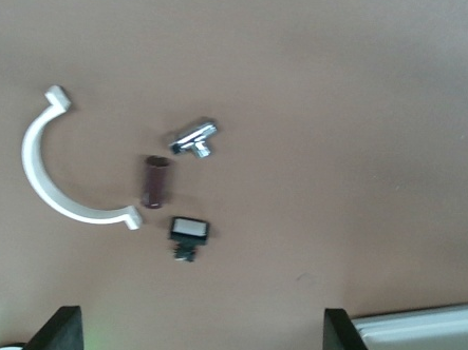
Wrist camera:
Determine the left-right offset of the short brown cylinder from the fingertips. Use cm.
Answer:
8.0 centimeters to the left to line up with the short brown cylinder.
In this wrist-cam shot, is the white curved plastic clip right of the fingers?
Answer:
no
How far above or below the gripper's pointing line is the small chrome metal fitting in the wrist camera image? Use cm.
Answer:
Go 7.7 centimeters up.
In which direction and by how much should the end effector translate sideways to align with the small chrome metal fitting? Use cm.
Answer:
Probably 2.9 centimeters to the left.
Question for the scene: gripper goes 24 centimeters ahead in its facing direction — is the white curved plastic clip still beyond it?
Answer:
yes
